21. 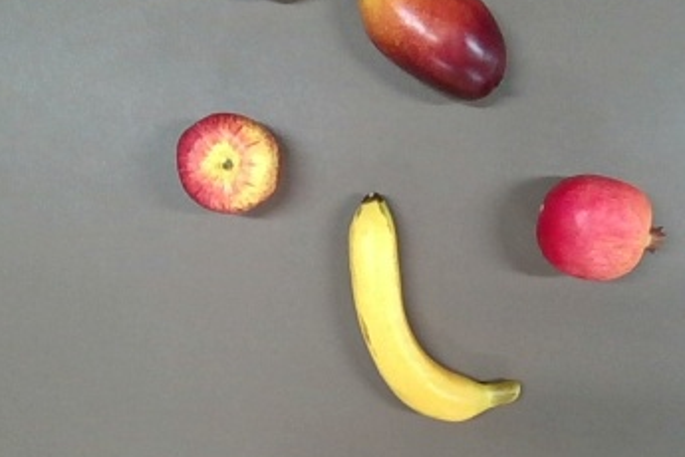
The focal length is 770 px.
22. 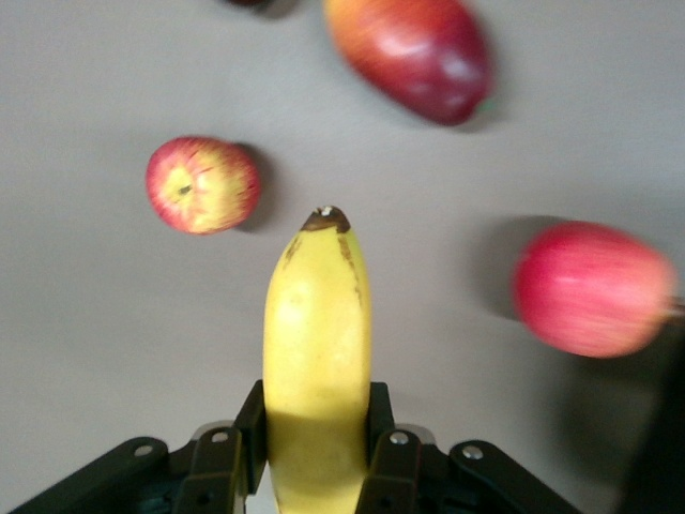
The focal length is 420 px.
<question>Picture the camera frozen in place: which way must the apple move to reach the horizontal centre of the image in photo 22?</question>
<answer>Right.</answer>
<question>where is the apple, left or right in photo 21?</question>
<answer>Left.</answer>
